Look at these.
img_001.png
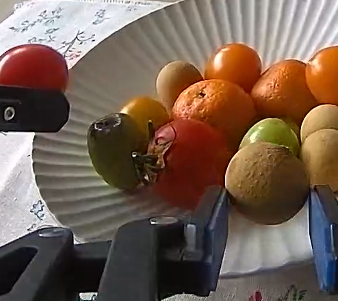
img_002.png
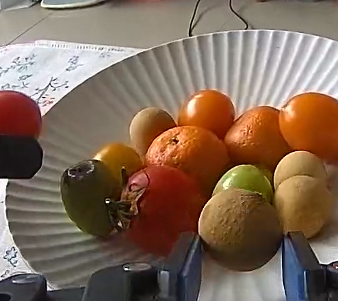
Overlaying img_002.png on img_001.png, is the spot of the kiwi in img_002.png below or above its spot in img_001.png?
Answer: below
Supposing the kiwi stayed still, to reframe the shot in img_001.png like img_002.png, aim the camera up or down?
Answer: up
